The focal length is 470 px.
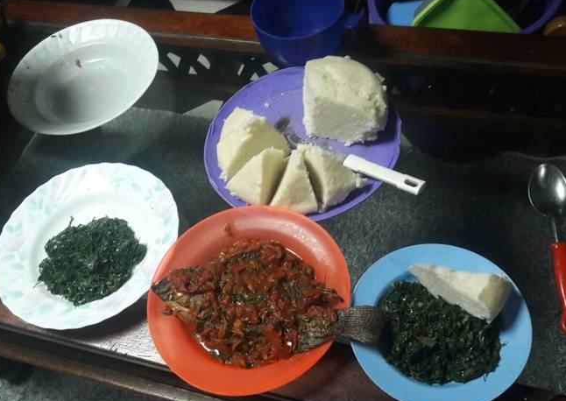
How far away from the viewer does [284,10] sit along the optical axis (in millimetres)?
971

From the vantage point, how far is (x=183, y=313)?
75 centimetres

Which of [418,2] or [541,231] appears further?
[418,2]

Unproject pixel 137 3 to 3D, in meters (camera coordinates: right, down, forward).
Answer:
(-0.62, -0.84, 2.01)

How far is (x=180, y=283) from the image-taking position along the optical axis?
2.52ft

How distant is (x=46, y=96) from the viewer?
993mm

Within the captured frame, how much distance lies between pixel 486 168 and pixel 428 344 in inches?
26.7

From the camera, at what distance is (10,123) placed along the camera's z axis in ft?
3.64

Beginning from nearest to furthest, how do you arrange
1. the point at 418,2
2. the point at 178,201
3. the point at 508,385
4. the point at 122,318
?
the point at 508,385
the point at 122,318
the point at 178,201
the point at 418,2

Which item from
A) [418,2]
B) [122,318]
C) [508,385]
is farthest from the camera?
[418,2]

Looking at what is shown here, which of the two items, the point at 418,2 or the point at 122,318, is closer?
the point at 122,318

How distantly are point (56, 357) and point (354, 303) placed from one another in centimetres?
62

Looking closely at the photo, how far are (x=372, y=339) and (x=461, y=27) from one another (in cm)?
77

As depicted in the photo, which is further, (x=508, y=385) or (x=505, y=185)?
(x=505, y=185)

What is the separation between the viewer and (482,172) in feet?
4.11

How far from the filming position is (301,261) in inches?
31.7

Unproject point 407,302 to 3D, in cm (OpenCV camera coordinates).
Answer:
(21, 17, 79)

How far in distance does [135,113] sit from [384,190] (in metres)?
0.68

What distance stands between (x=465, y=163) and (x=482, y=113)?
0.20 meters

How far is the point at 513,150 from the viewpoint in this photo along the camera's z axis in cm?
125

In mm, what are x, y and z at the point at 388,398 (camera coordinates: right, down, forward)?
(167, 314, 745)

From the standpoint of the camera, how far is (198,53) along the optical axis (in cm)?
107
